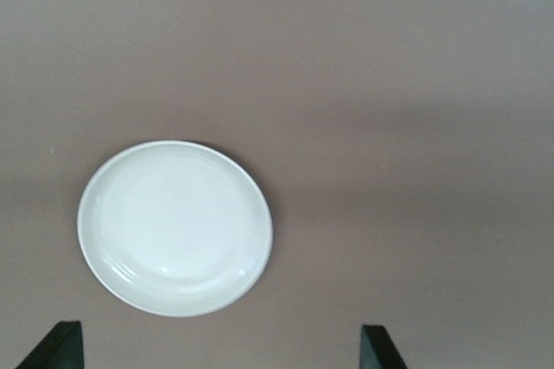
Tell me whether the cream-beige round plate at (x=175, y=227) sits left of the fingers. yes
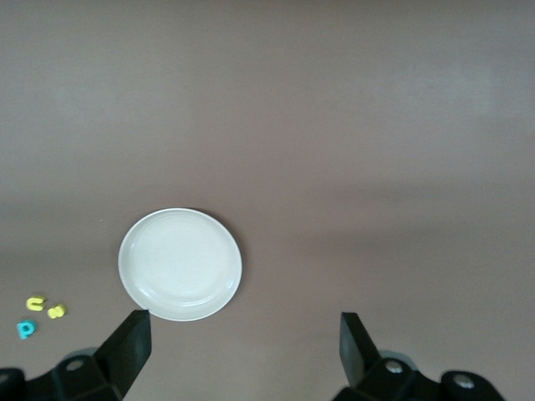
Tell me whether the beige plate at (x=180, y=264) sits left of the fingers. yes
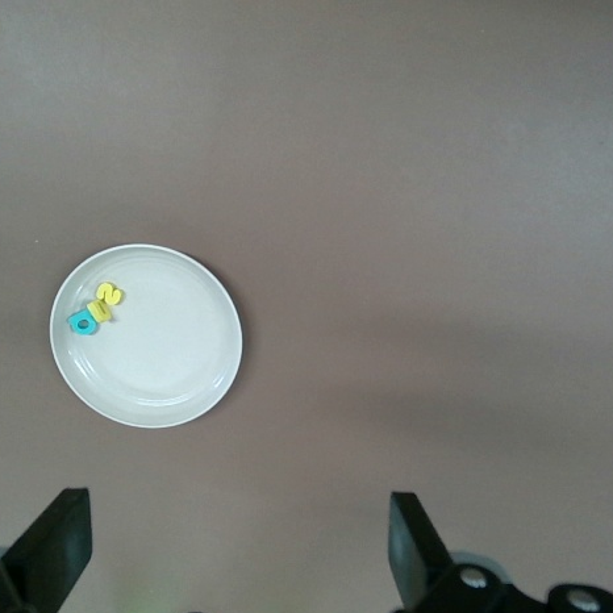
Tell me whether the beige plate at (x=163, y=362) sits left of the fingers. yes
